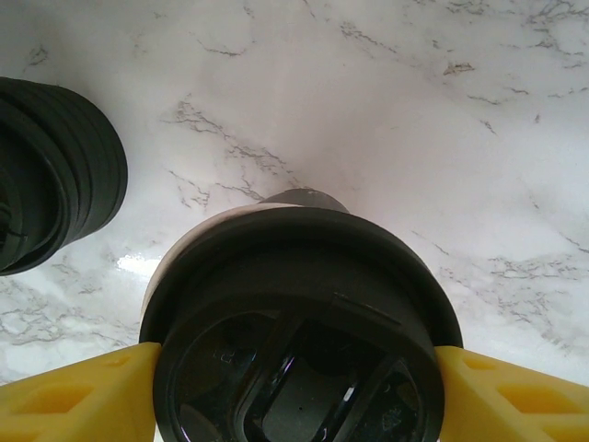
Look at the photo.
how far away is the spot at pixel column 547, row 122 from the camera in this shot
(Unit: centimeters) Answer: 18.5cm
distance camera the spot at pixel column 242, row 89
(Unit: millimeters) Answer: 193mm
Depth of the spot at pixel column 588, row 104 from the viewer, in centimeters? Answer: 18.1cm
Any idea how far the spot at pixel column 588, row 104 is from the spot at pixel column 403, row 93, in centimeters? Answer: 9.2cm
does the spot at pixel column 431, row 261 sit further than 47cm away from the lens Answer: no
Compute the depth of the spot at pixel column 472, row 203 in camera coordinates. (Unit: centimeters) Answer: 19.8cm
